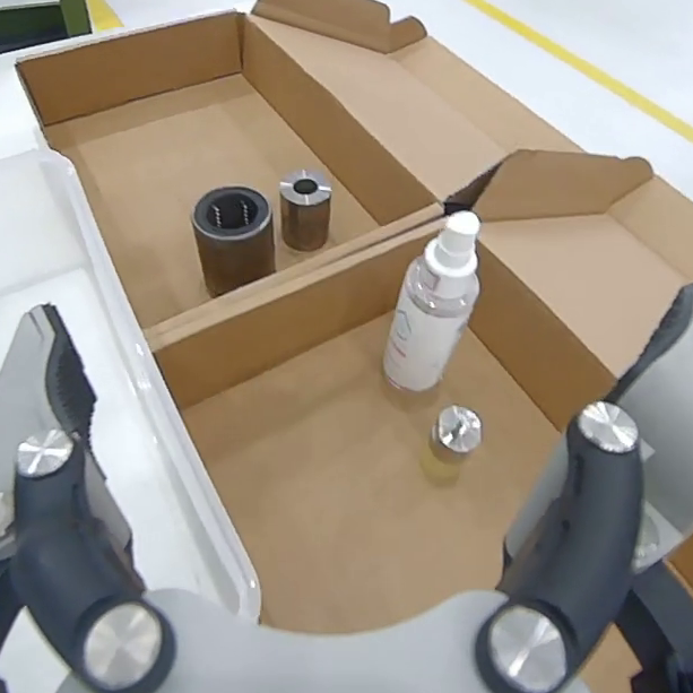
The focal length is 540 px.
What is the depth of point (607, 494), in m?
0.077
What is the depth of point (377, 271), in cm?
35.1
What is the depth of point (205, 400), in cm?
33.8
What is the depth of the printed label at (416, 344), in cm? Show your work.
Real size ≈ 3.8 cm
Edges: (390, 334), (449, 358)
Size in the image = sqrt((449 - 390)^2 + (358 - 334)^2) = 64 px
Depth = focal length * real size / size in the image = 540 * 3.8 / 64 = 32.1 cm
